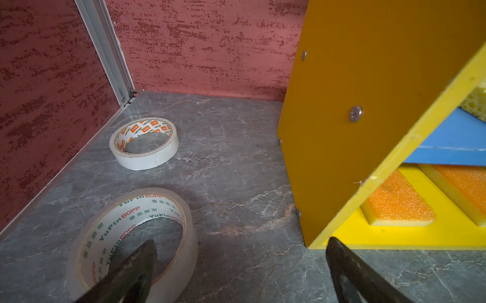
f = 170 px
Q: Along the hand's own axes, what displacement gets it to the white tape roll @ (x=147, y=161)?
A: 12.9 cm left, 3.2 cm down, 14.8 cm forward.
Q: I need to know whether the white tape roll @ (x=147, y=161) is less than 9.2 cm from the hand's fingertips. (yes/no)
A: No.
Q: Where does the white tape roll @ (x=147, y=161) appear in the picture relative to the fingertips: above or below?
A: Above.
